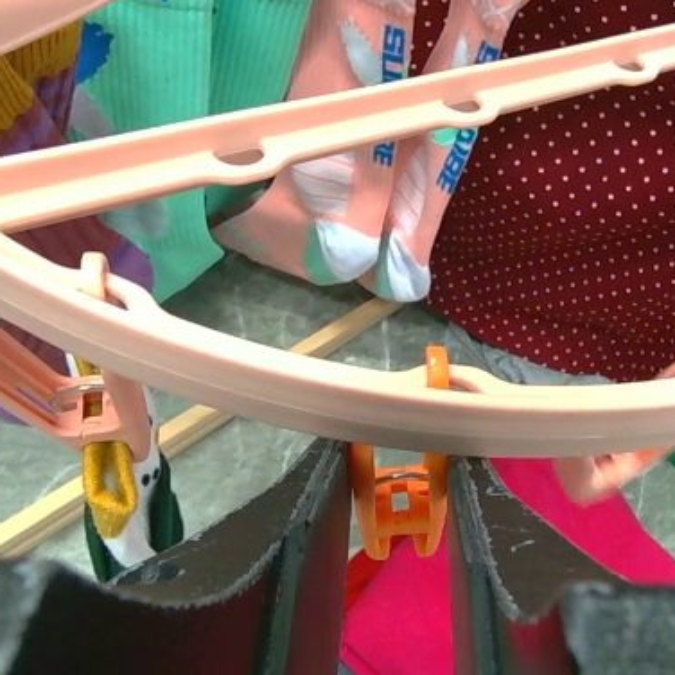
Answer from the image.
Query: Work out how far the gripper fingertips are from the orange clip seen at (399, 499). Answer in cm. No need to be exact. Just the number.
Result: 1
